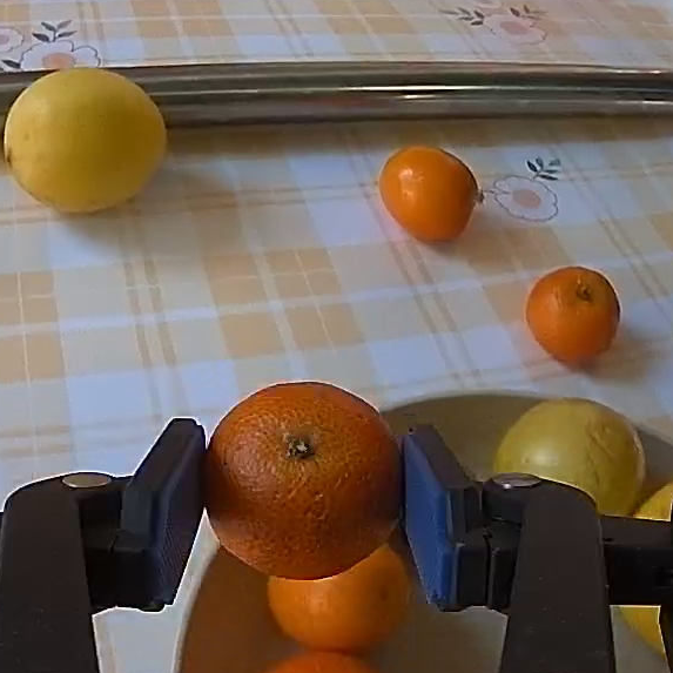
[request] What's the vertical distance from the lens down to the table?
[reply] The camera is 23.3 centimetres above the table.
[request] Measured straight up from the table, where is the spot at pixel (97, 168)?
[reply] The spot at pixel (97, 168) is 3.0 centimetres above the table.
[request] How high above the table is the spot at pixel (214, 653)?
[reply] Measured up from the table, the spot at pixel (214, 653) is at 2.4 centimetres.
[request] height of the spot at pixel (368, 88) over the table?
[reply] Measured up from the table, the spot at pixel (368, 88) is at 2.2 centimetres.
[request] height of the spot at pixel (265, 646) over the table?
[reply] Measured up from the table, the spot at pixel (265, 646) is at 1.9 centimetres.
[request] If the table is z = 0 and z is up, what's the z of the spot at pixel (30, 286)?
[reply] Relative to the table, the height of the spot at pixel (30, 286) is 0.0 centimetres.
